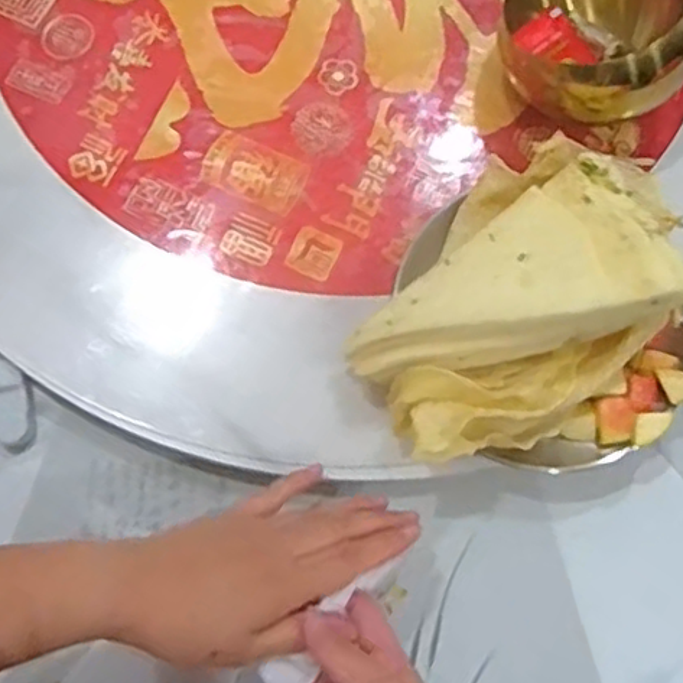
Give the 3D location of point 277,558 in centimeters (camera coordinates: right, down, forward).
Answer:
(-3.2, 11.0, 44.3)

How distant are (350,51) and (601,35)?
194 millimetres

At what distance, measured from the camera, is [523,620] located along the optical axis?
55.2cm

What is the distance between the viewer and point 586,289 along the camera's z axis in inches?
18.52

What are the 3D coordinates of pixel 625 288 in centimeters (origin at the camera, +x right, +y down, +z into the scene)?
(16.4, -3.2, 46.7)

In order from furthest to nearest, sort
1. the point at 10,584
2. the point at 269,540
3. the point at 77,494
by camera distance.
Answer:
the point at 77,494
the point at 269,540
the point at 10,584

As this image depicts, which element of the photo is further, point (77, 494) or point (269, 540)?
point (77, 494)

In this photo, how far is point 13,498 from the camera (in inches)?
22.28

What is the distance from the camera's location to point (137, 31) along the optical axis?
606mm

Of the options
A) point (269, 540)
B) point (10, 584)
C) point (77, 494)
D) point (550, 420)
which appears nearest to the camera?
point (10, 584)

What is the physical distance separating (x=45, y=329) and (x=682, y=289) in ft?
1.34

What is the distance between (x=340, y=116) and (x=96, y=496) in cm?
31.1

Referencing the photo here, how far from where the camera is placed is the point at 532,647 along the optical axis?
54.9 cm

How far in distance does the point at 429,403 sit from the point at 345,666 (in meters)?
0.15

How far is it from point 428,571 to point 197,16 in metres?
0.43

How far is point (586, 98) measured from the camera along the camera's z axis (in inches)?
21.13

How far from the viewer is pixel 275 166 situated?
58.4cm

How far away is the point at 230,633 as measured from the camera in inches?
16.60

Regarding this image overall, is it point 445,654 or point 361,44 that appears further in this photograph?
point 361,44

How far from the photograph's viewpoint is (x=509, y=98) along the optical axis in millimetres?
597

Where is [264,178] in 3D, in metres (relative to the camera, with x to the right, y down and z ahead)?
(-0.053, -0.117, 0.581)

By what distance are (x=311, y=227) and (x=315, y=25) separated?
0.16 meters

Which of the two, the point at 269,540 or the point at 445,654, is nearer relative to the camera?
the point at 269,540
